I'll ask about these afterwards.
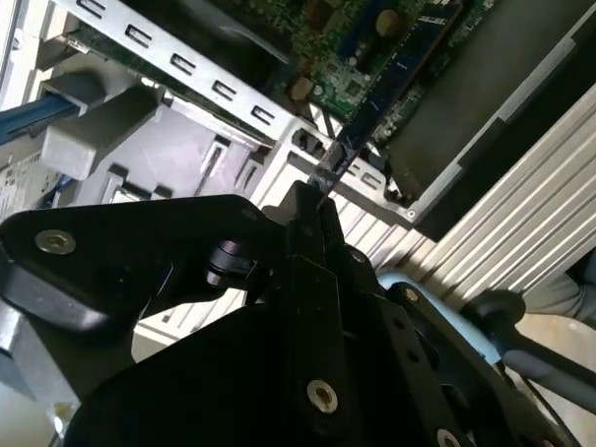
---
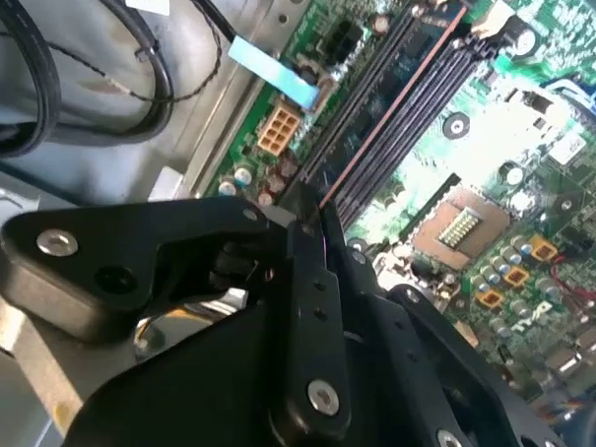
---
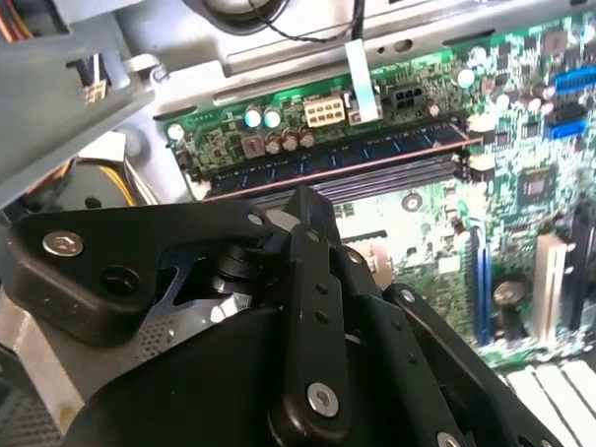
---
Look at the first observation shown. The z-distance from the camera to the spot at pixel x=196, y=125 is 14.2 inches.
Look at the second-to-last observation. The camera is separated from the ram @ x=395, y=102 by 6.2 inches.
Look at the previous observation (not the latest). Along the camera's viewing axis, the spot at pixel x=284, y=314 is 3.2 inches out.
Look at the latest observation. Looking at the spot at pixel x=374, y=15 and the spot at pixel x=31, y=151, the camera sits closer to the spot at pixel x=31, y=151.
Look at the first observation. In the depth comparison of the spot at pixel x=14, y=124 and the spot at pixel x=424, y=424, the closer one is the spot at pixel x=424, y=424.
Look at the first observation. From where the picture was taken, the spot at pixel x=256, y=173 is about 14.6 inches away.
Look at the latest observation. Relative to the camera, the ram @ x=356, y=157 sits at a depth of 7.5 inches.
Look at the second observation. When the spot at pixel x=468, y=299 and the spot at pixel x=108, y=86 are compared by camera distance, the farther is the spot at pixel x=468, y=299.
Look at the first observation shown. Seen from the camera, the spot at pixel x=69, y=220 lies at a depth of 3.1 inches.
